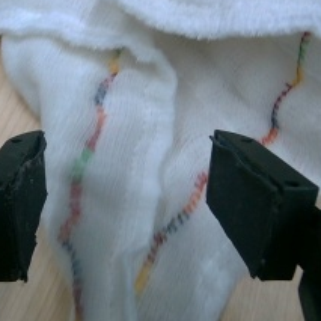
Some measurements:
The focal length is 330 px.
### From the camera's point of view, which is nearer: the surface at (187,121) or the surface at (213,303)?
The surface at (213,303)

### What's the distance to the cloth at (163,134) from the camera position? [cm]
About 12.8 centimetres

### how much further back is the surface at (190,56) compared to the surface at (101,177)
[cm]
About 3.7 centimetres

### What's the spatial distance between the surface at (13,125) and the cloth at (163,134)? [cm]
About 6.7 centimetres

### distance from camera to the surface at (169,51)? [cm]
About 15.1 centimetres

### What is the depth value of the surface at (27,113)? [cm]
About 14.1 centimetres

